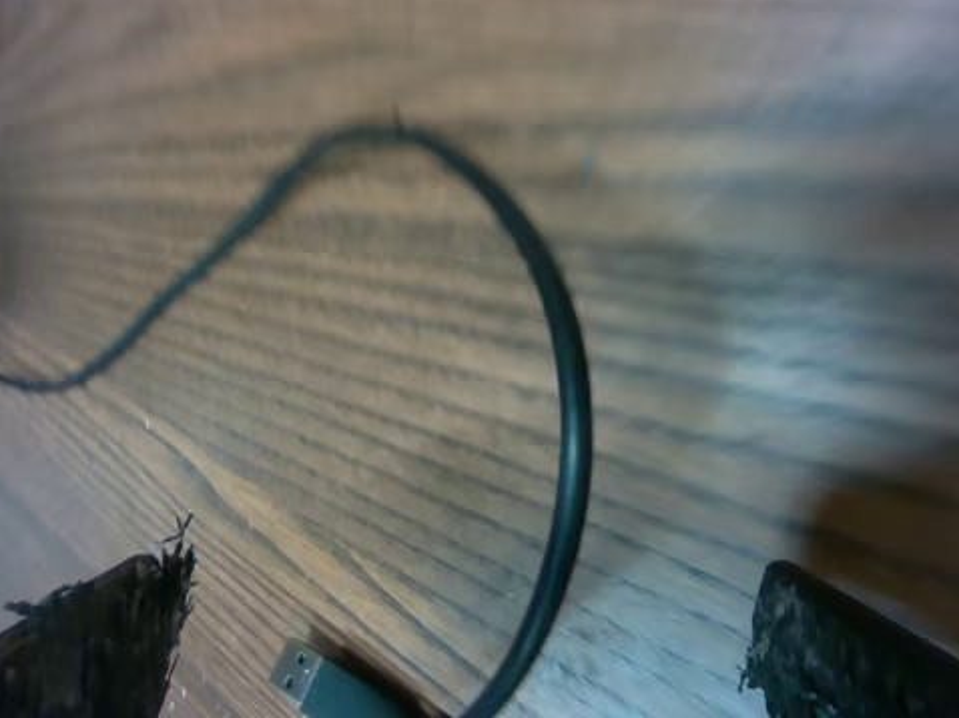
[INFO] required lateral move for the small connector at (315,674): left
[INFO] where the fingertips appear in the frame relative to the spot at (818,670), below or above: above
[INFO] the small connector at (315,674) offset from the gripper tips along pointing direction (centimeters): 4.0
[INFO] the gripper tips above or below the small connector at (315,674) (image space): above
